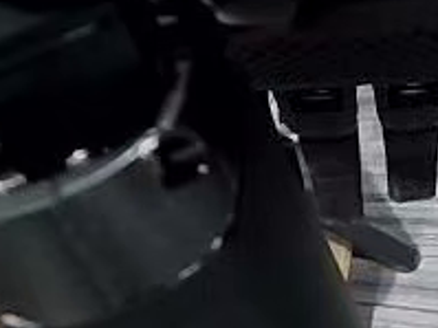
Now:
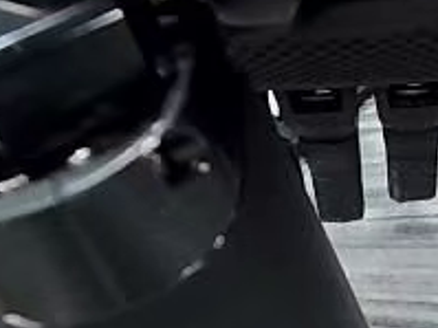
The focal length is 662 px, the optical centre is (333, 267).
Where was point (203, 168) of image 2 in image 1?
on the gripper
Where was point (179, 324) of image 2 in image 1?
on the gripper
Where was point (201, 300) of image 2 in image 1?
on the gripper
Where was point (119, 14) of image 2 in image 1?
on the gripper
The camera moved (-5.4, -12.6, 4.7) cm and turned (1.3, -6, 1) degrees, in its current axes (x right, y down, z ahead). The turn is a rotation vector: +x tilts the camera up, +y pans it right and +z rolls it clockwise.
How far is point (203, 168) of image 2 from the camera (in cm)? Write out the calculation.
Same point in image 1: it moves with the camera, so can't triangulate
Estimated depth ≈ 5.7 cm
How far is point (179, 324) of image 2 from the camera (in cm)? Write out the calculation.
Same point in image 1: it moves with the camera, so can't triangulate
Estimated depth ≈ 6.1 cm
